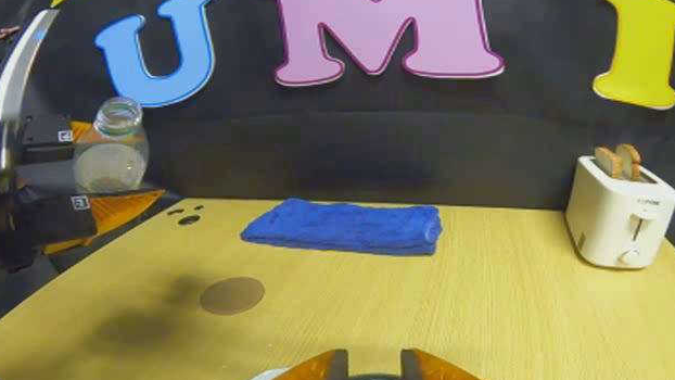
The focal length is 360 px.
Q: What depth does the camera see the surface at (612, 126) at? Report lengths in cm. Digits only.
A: 49.3
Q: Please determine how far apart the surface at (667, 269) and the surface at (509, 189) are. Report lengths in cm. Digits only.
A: 35.6
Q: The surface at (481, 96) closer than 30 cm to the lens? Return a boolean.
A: false
